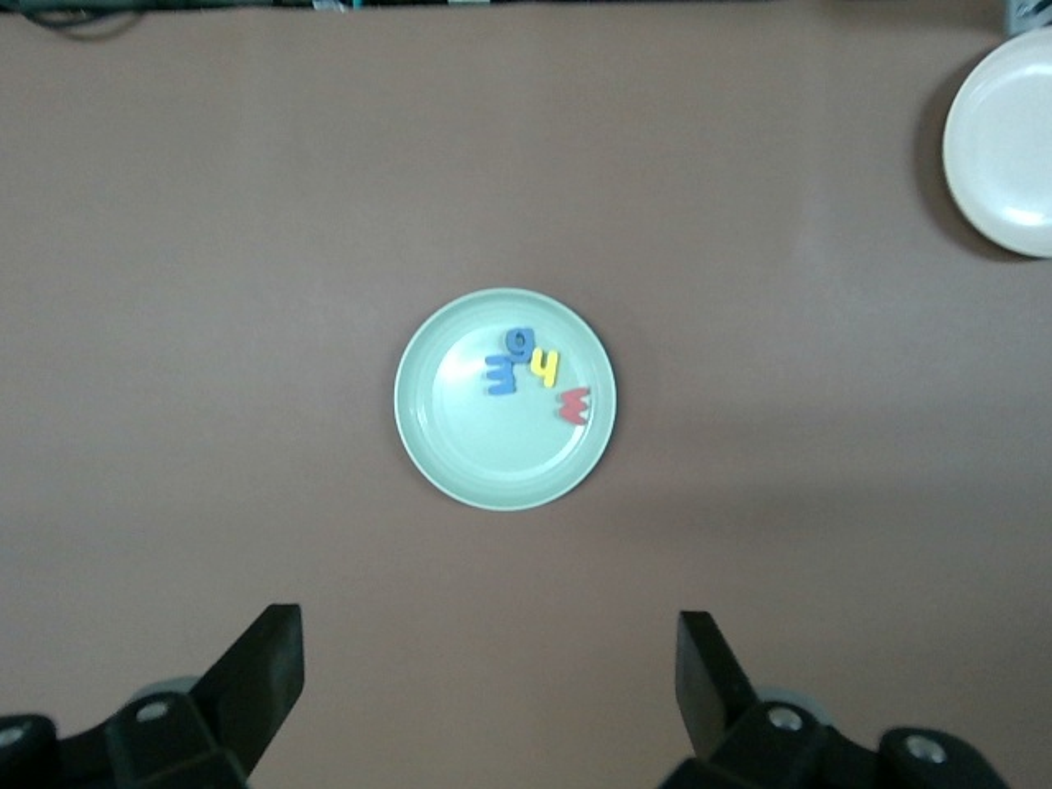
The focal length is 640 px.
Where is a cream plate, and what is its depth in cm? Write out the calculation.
Pixel: (1006, 148)
Endpoints: (996, 48), (996, 244)
Apparent span = 244 − 48 = 196 px
Actual span ≈ 17.1 cm
Depth = focal length × actual span / apparent span = 640 × 17.1 / 196 = 55.8 cm
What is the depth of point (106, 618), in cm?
61.5
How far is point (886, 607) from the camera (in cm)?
60.6
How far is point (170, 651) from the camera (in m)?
0.616
